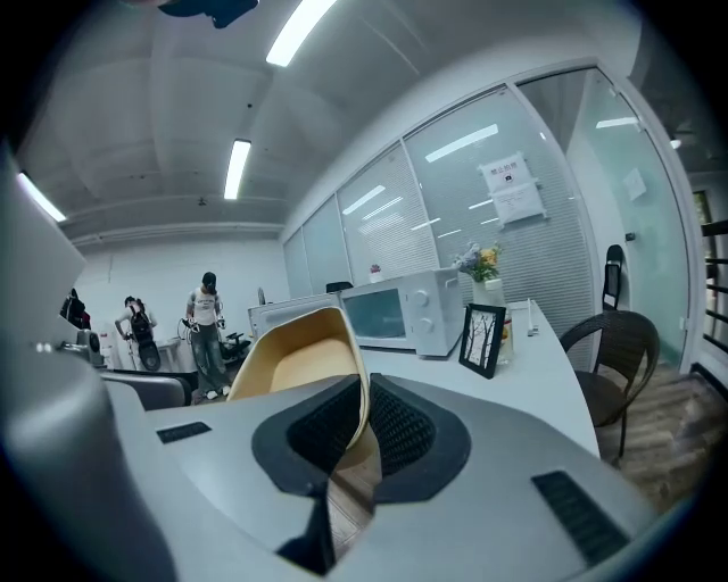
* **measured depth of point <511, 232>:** 0.93m
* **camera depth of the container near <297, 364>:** 0.18m
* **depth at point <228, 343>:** 2.62m
